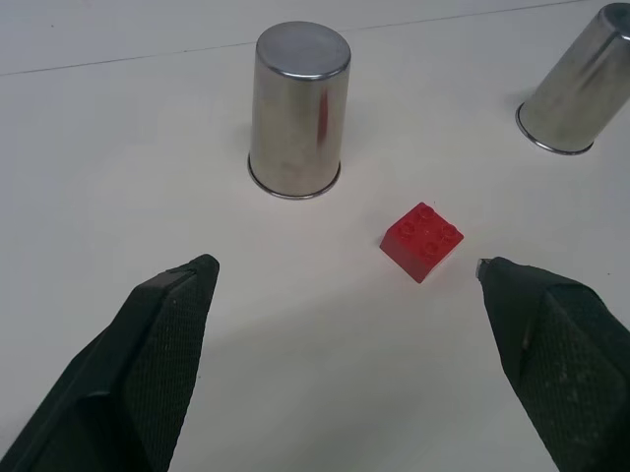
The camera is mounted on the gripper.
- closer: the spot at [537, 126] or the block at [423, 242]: the block at [423, 242]
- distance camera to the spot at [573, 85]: 256 mm
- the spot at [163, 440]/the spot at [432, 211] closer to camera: the spot at [163, 440]
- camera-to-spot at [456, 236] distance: 214 mm
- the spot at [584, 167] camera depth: 281 mm
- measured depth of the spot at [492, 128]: 292 mm
